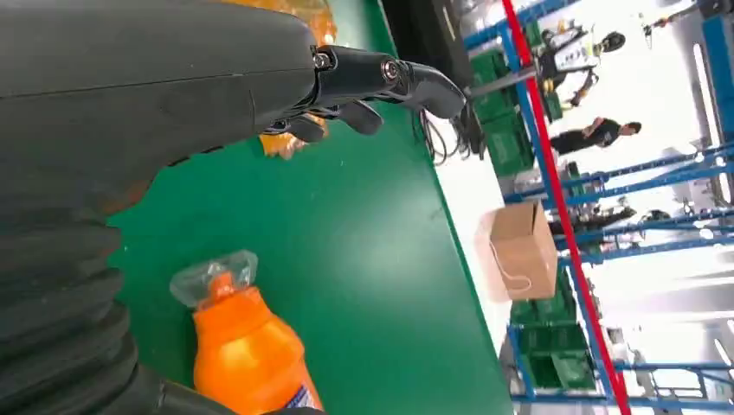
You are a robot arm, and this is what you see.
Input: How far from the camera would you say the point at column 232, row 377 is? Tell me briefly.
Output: Roughly 0.26 meters from the viewpoint.
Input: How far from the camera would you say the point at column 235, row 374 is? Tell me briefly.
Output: Roughly 0.26 meters from the viewpoint.
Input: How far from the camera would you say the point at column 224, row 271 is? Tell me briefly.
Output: Roughly 0.28 meters from the viewpoint.
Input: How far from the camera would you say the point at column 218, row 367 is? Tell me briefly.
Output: Roughly 0.26 meters from the viewpoint.
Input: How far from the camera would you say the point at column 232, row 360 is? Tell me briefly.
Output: Roughly 0.26 meters from the viewpoint.
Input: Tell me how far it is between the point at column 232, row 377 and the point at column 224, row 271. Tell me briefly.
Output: Somewhere around 0.07 meters.
